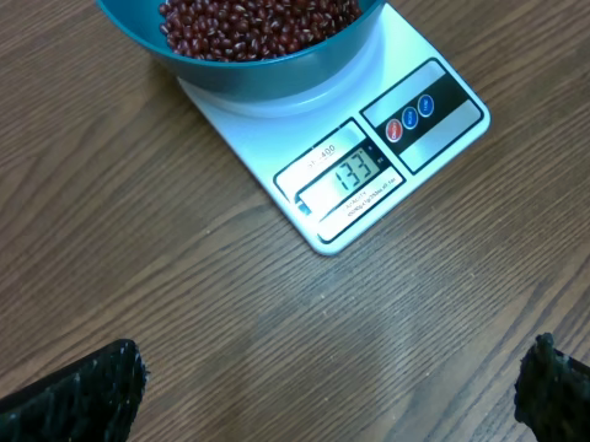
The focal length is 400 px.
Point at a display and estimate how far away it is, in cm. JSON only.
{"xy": [354, 171], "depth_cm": 25.9}
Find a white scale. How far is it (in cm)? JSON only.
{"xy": [341, 145], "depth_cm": 25.9}
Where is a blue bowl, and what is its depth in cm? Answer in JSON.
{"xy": [267, 79], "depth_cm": 19.9}
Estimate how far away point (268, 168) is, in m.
0.255
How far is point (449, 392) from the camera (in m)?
0.242
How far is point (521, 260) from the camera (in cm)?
26.1
